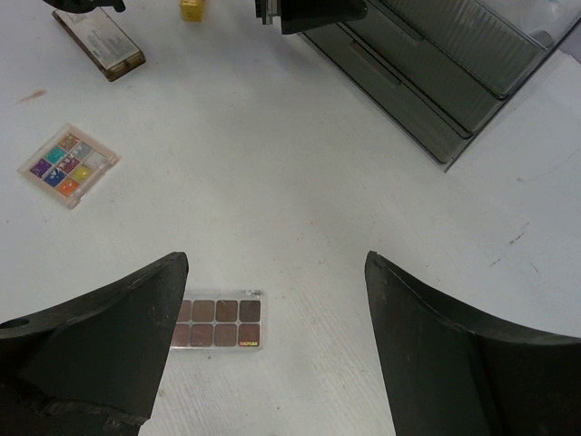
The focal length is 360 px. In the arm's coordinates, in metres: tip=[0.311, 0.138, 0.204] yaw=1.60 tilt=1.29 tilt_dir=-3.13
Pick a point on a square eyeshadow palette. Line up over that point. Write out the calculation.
Square eyeshadow palette: pixel (71, 163)
Going straight down, the gripper lands at: (274, 321)
Gap right in the picture ≈ -0.217 m
Gap up in the picture ≈ 0.157 m
Picture right, in the arm's axes = (cos(yaw), sin(yaw)) = (cos(1.60), sin(1.60)) = (-0.029, 1.000)
Picture up, in the arm's axes = (-sin(yaw), cos(yaw)) = (-1.000, -0.029)
Move = gap right × picture right + gap up × picture up = -0.217 × (-0.029, 1.000) + 0.157 × (-1.000, -0.029) = (-0.151, -0.222) m
Goal = tip + move = (0.311, 0.138) + (-0.151, -0.222) = (0.160, -0.084) m
Length of the move = √((-0.151)² + (-0.222)²) = 0.268 m
Lined up to begin with (within 0.02 m)? 0.268 ≥ 0.02, so no
